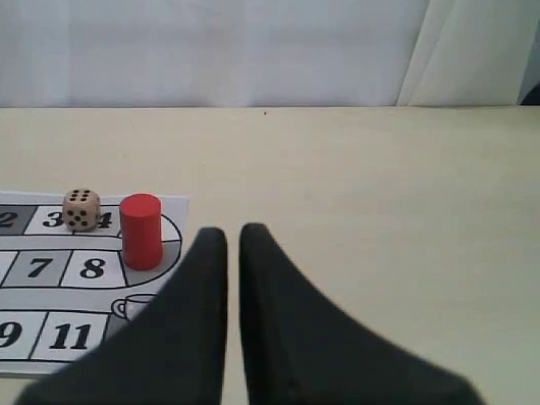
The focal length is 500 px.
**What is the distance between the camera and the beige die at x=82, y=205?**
17.9 inches.

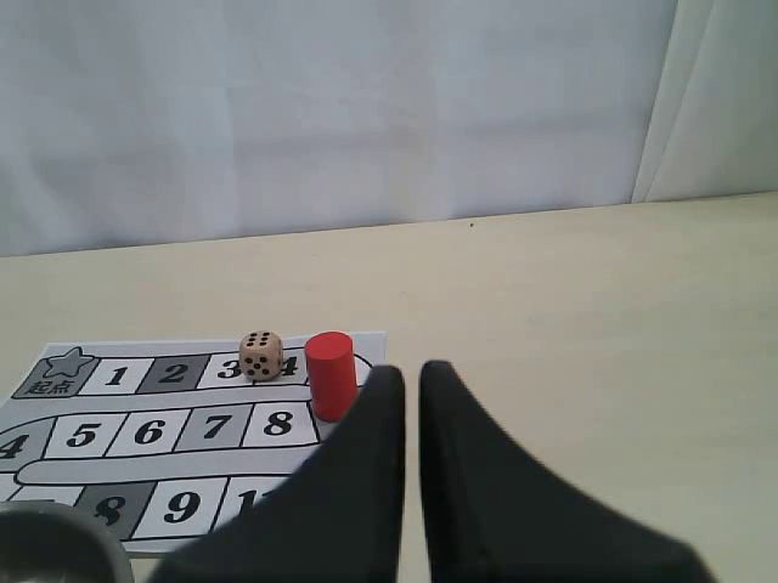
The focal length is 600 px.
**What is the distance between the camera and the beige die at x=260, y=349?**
18.1 inches.

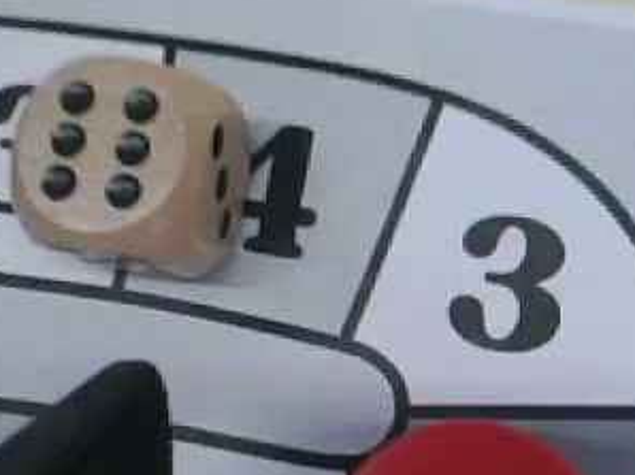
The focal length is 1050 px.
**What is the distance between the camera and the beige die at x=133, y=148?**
6.1 inches.

